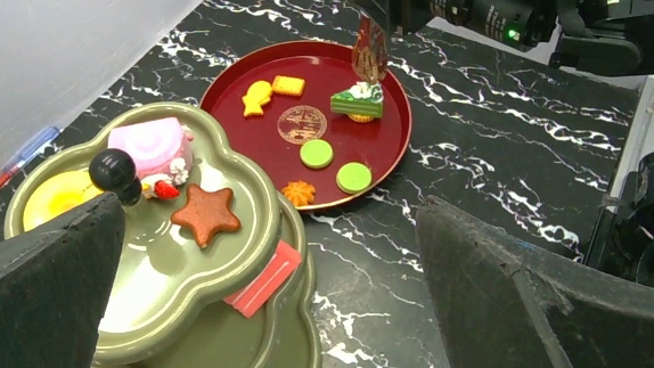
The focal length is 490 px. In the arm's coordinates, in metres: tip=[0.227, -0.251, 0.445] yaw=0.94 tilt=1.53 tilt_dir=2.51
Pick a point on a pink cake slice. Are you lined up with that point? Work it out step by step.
Pink cake slice: at (152, 140)
Spot straight below the gripper: below the image
Error right in the image ≈ -0.101 m
Error up in the image ≈ 0.149 m
Image right, in the arm's axes = (cos(yaw), sin(yaw)) = (cos(0.94), sin(0.94)) = (0.590, 0.808)
Image up, in the arm's axes = (-sin(yaw), cos(yaw)) = (-0.808, 0.590)
Move = error right × image right + error up × image up = -0.101 × (0.590, 0.808) + 0.149 × (-0.808, 0.590) = (-0.180, 0.006) m
Target = tip + move = (0.227, -0.251) + (-0.180, 0.006) = (0.047, -0.245) m
Distance to move = √((-0.180)² + 0.006²) = 0.180 m
Lined up (within 0.02 m)? 0.180 ≥ 0.02, so no
